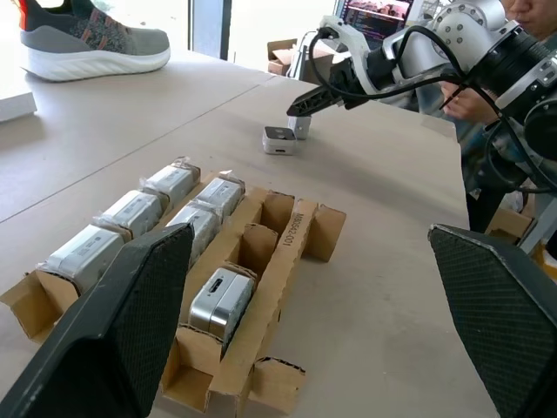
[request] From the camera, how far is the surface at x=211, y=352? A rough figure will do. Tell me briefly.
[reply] 18 centimeters, roughly.
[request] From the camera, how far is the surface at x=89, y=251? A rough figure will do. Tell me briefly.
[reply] 20 centimeters, roughly.
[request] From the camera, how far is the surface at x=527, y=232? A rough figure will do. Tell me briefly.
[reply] 132 centimeters, roughly.
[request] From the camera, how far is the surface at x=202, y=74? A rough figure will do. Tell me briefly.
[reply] 66 centimeters, roughly.
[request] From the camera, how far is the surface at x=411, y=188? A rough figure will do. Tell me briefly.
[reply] 42 centimeters, roughly.
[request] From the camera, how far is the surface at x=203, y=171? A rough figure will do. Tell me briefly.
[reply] 38 centimeters, roughly.
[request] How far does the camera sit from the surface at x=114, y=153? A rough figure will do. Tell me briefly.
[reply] Maybe 38 centimeters.
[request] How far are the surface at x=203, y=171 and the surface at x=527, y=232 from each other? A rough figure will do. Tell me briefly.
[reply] Best guess: 141 centimeters.
